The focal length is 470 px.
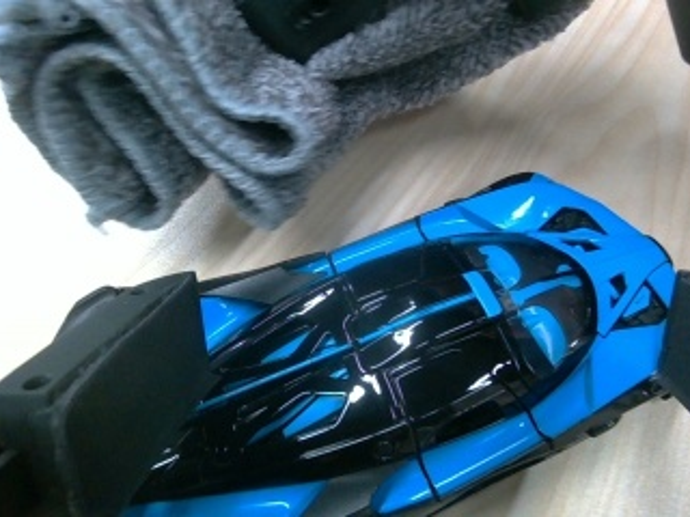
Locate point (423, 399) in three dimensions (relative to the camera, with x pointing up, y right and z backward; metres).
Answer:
(-0.028, 0.016, -0.091)

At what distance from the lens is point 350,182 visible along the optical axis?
0.16 m

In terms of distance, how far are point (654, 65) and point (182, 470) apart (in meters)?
0.23

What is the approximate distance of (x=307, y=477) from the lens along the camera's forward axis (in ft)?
0.29

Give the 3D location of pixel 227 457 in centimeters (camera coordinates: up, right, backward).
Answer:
(-3.6, -2.1, -8.5)

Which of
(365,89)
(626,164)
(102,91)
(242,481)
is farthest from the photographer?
(626,164)

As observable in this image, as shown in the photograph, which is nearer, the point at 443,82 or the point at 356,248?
the point at 356,248

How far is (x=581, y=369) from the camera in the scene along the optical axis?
0.316ft

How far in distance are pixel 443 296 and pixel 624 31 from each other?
19.3cm

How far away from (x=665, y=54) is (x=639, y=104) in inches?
1.65

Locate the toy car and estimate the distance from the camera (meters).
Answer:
(404, 354), 0.094 meters

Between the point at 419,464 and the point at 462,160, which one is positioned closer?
the point at 419,464

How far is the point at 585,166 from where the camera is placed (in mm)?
163

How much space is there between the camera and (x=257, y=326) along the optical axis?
0.334 feet

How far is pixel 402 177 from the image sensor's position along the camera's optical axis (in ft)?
0.54

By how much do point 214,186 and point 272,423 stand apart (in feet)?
0.32

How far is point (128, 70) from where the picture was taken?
0.343 ft

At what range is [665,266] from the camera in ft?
0.36
